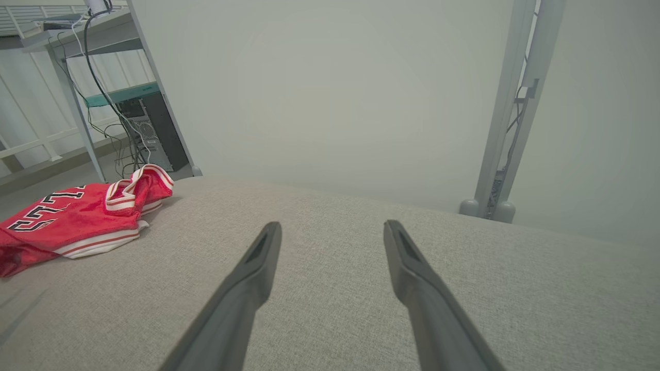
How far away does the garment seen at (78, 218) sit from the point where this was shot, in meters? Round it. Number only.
0.36
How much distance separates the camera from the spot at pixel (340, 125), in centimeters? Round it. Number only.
65
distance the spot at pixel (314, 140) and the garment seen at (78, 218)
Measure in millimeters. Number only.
517
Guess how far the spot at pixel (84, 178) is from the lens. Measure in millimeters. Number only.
1691
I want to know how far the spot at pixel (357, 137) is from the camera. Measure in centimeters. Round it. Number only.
65
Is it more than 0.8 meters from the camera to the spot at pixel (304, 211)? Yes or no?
No
